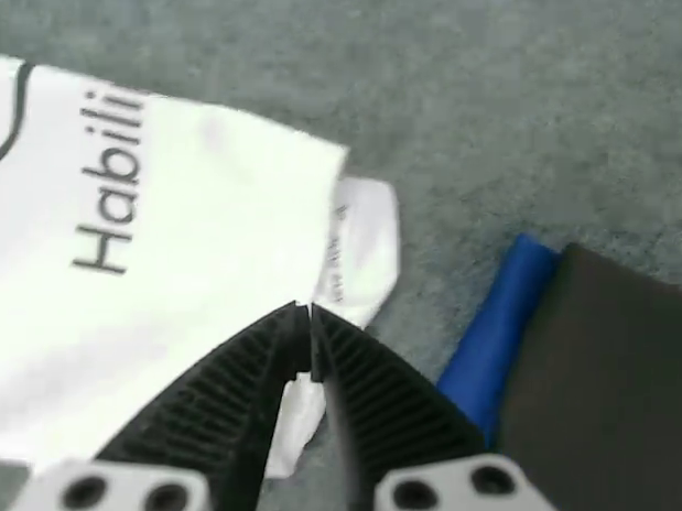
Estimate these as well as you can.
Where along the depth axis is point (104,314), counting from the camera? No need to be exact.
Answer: The camera is 7 in from point (104,314).
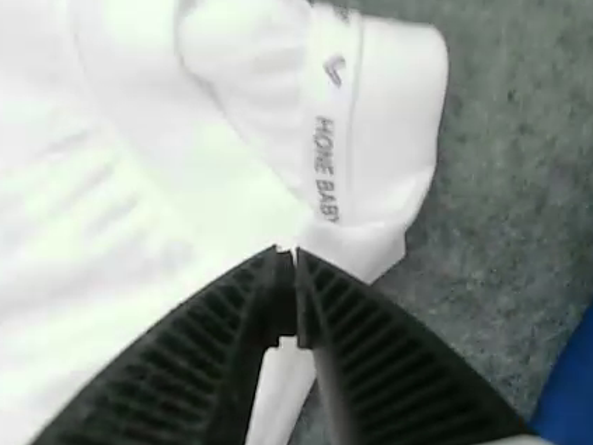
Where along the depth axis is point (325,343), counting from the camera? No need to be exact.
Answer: The camera is 4 in from point (325,343).
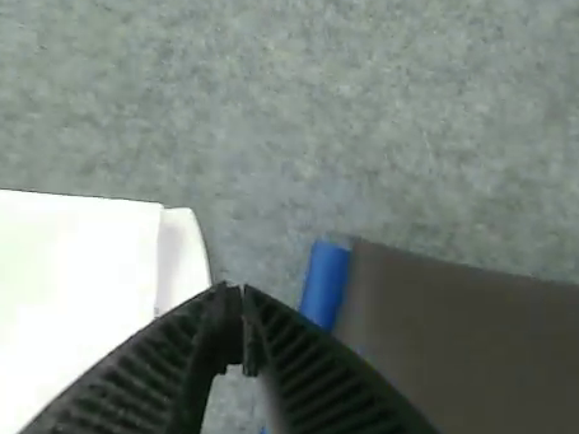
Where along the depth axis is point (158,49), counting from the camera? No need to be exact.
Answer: The camera is 9 in from point (158,49).
